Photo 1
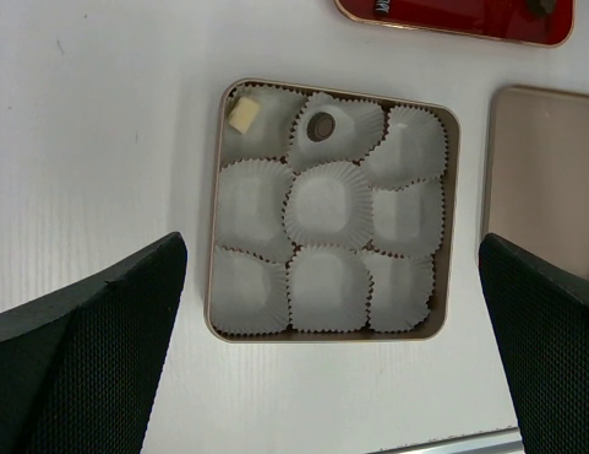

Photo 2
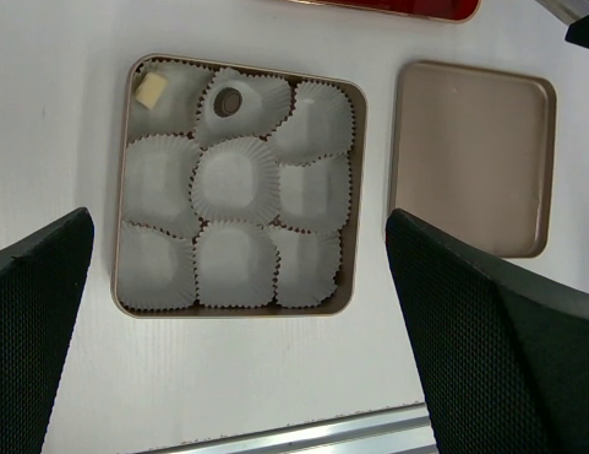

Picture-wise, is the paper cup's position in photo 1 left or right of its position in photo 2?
right
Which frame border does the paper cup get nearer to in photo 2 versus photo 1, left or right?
left
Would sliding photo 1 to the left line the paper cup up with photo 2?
yes
